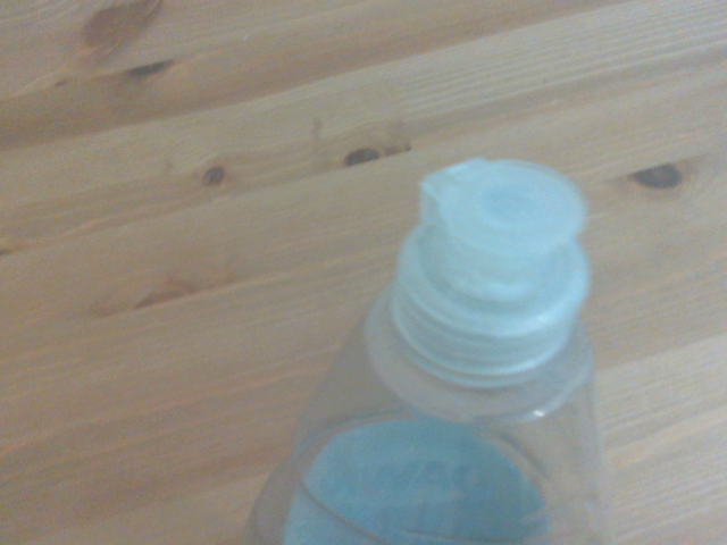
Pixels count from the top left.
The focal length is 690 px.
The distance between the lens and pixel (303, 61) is 397 mm.
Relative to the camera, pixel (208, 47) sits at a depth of 401 mm.
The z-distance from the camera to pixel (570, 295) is 342 mm.
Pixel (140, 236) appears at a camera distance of 358 mm.
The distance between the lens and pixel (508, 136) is 379 mm.
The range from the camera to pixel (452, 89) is 390 mm.
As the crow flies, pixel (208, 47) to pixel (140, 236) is 124 mm.
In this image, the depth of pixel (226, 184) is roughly 369 mm.
